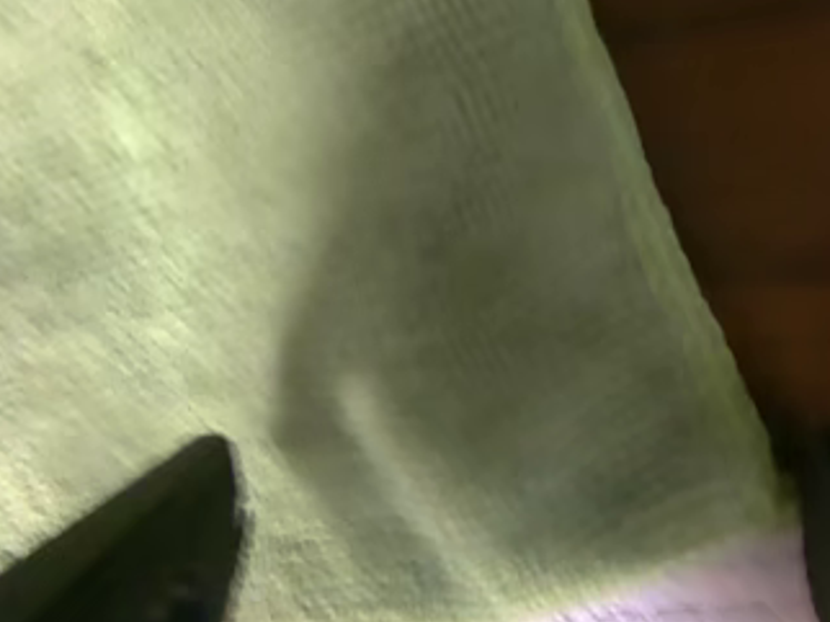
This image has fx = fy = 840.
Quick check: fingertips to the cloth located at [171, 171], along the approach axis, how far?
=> 2.9cm
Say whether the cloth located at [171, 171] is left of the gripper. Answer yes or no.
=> yes
